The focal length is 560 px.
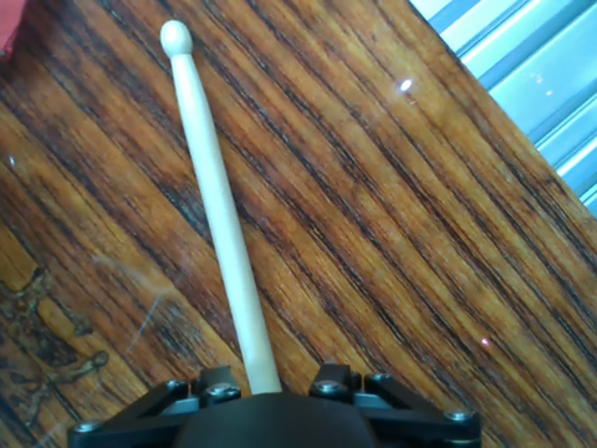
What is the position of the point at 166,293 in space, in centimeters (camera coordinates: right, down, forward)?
(-6.7, 3.5, 28.3)

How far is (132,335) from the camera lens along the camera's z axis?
0.927ft

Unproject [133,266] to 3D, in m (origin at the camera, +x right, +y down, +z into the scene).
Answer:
(-0.083, 0.022, 0.280)

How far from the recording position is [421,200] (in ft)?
0.970

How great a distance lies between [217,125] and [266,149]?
0.091 feet

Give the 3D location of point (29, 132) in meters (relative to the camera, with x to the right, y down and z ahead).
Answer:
(-0.130, -0.044, 0.270)

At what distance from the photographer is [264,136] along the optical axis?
0.931ft

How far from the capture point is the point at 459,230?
29.9 cm

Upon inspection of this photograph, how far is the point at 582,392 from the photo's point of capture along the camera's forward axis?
12.36 inches

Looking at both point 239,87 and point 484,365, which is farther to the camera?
point 484,365

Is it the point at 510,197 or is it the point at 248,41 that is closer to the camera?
the point at 248,41

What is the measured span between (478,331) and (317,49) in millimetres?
171

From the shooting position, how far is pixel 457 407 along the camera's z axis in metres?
0.305

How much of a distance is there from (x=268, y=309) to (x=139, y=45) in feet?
0.479

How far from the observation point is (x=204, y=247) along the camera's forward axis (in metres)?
0.284

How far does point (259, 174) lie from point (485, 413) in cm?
17.7

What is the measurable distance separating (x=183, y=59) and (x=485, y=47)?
0.156m

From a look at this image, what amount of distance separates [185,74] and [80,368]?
0.155 metres

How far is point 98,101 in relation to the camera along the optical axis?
27.3 centimetres

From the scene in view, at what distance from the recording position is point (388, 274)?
0.972 ft

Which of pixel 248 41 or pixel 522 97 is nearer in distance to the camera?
pixel 248 41
